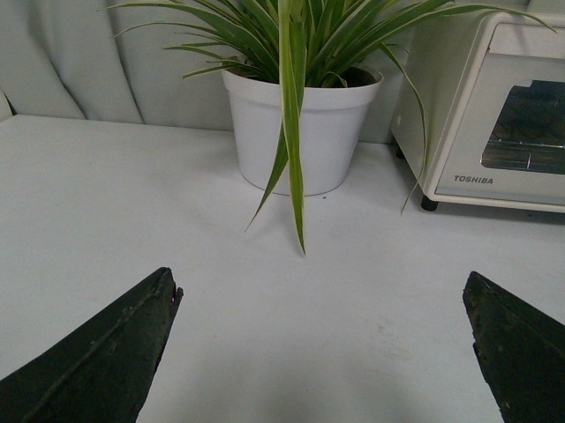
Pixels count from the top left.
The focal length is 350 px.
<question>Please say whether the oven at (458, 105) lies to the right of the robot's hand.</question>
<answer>yes</answer>
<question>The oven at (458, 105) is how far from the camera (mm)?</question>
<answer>around 312 millimetres</answer>
